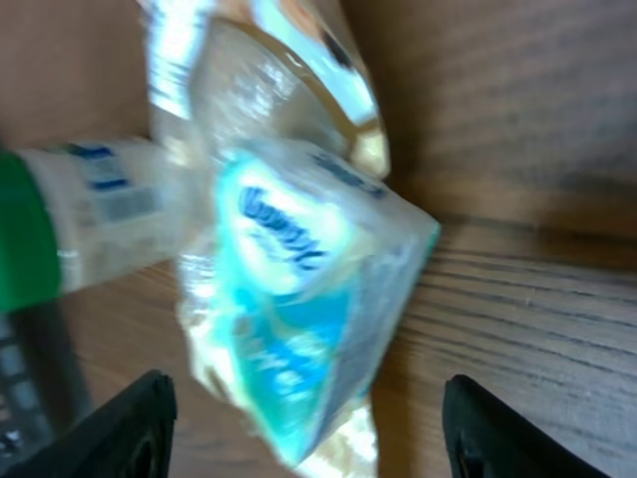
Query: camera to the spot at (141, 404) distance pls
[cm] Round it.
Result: Looks like 8 centimetres.
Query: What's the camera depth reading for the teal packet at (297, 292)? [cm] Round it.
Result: 10 centimetres from the camera.
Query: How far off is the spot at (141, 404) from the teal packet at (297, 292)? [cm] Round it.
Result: Roughly 4 centimetres.
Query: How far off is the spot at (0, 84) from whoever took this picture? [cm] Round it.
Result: Estimated at 35 centimetres.
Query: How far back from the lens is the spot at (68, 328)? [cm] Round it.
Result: Depth: 43 centimetres.
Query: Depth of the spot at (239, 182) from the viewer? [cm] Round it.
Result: About 11 centimetres.
